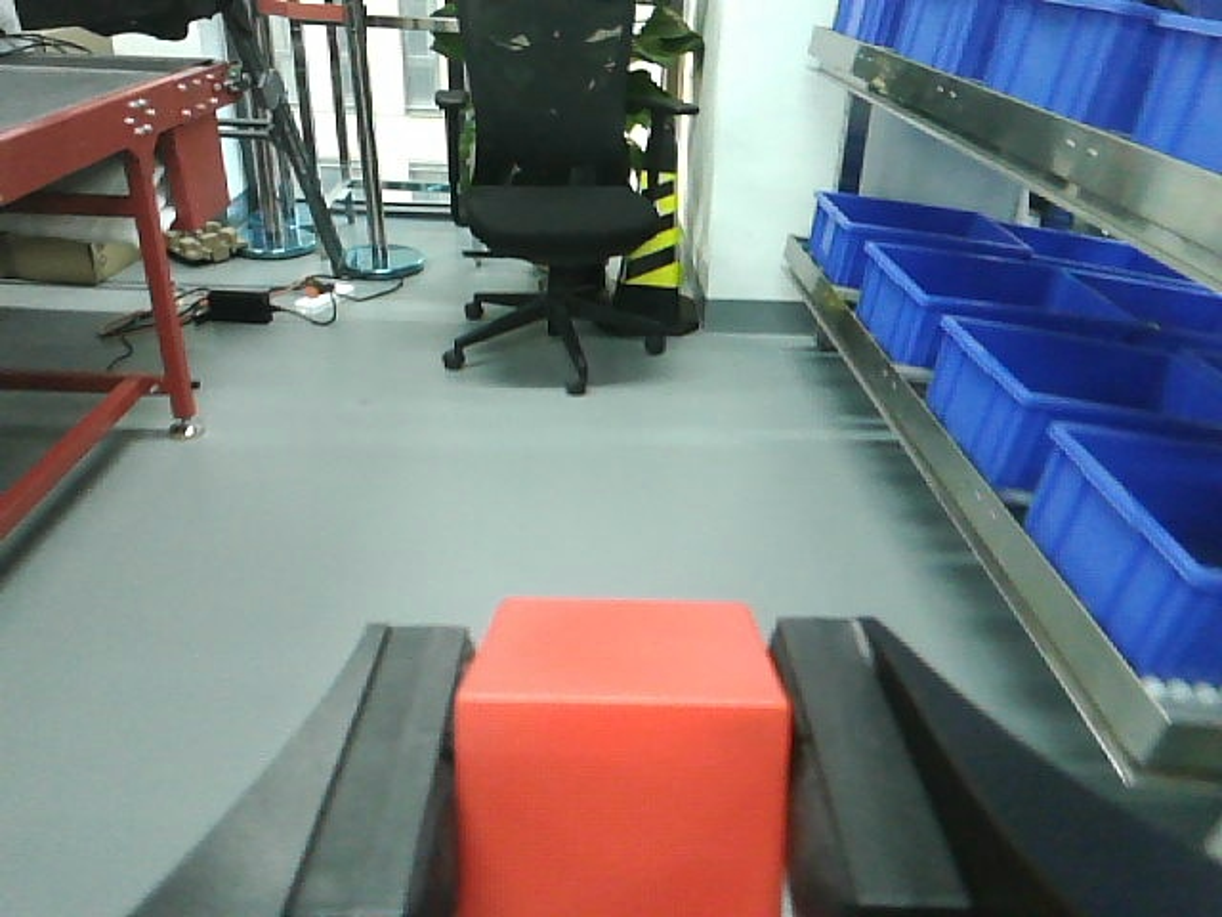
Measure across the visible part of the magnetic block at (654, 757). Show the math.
True size ≈ 3.2 cm
Edges: (457, 757), (787, 757)
Apparent size = 787 - 457 = 330 px
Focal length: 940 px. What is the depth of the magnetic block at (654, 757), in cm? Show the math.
Depth = focal length · true size / apparent size = 940 · 3.2 / 330 = 9.1 cm
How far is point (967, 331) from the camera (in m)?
1.69
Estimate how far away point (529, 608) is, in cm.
11.3
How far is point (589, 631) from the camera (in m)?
0.11
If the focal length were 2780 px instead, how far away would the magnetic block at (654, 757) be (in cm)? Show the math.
Depth = focal length · true size / apparent size = 2780 · 3.2 / 330 = 27.0 cm
